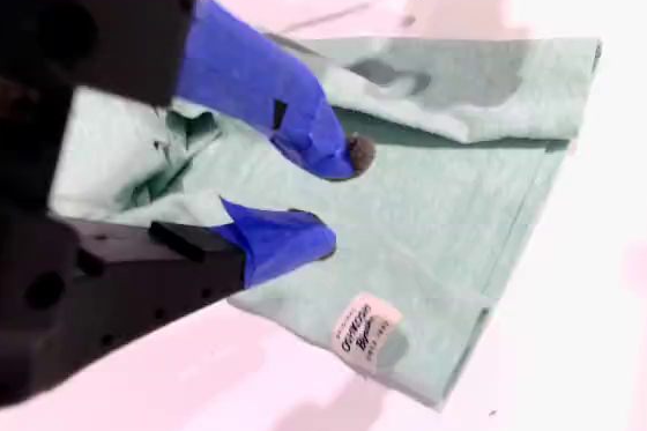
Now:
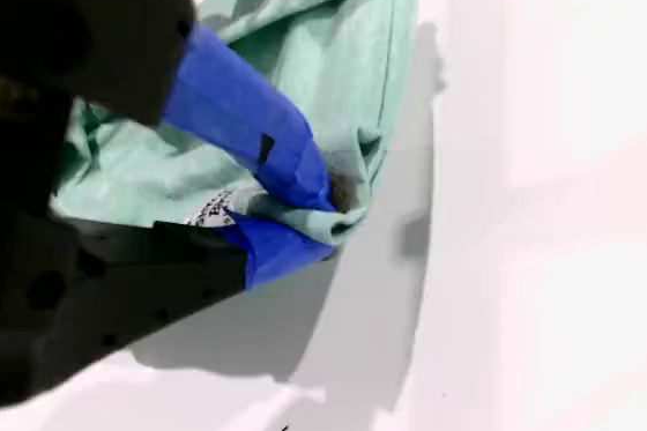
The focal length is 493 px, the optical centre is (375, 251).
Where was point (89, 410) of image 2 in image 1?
[283, 366]
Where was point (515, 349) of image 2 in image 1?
out of view
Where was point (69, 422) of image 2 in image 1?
[265, 372]
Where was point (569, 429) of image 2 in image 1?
out of view
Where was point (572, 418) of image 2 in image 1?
out of view
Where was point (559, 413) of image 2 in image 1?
out of view
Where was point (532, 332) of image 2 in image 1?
out of view
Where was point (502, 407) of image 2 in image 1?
out of view
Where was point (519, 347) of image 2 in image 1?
out of view
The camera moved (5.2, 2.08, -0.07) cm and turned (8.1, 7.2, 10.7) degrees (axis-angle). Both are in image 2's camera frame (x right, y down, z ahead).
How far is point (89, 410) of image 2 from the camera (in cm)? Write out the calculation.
Same point in image 1: (283, 366)
Lens distortion: too large to triangulate
Depth by eye: about 17.2 cm
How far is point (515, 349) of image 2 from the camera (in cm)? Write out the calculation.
Same point in image 1: out of view, so can't triangulate
Depth by eye: about 13.6 cm
